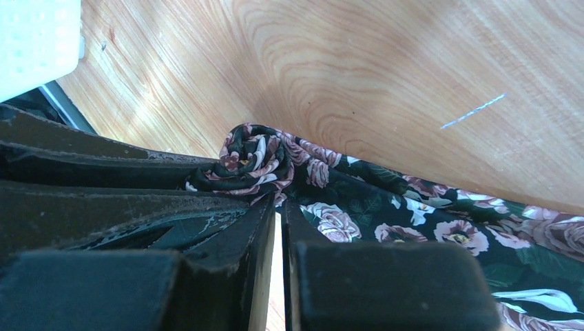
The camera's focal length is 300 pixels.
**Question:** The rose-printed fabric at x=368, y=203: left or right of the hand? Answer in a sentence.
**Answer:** The lateral correction needed for the rose-printed fabric at x=368, y=203 is to the right.

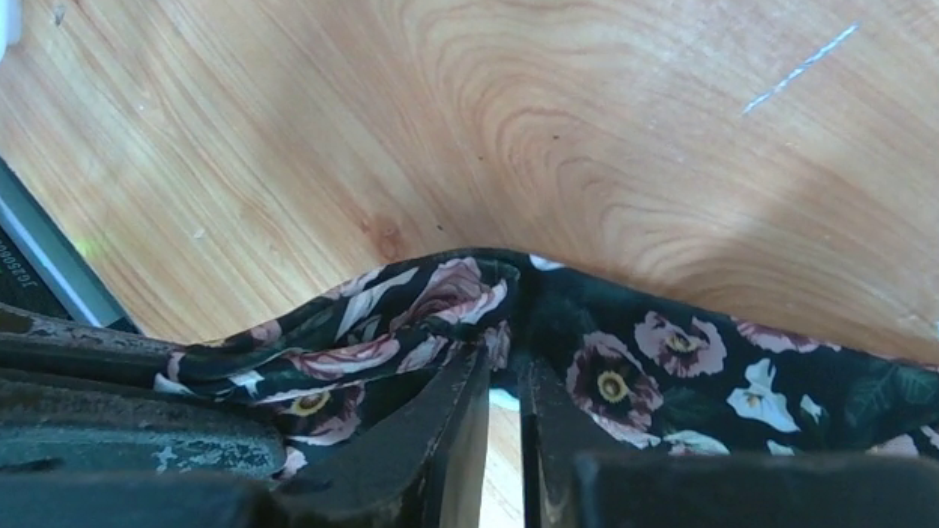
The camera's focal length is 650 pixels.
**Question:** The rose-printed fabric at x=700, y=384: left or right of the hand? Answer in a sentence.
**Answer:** The lateral correction needed for the rose-printed fabric at x=700, y=384 is to the right.

